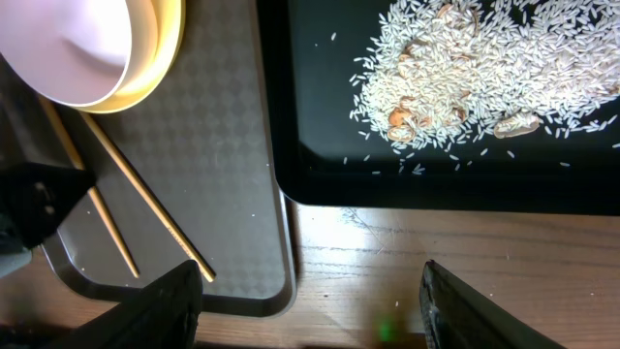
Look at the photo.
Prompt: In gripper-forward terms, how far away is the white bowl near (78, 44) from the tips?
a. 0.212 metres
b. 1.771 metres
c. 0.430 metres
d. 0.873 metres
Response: a

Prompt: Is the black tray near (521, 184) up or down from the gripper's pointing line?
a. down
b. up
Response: a

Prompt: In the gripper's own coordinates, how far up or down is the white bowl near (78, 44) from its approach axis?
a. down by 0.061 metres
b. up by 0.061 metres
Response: b

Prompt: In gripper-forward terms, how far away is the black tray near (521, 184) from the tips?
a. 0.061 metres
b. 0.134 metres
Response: b

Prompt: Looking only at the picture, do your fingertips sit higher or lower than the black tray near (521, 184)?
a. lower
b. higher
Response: a

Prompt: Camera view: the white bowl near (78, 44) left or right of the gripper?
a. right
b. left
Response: b

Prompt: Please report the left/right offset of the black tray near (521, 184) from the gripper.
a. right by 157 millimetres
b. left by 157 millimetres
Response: a

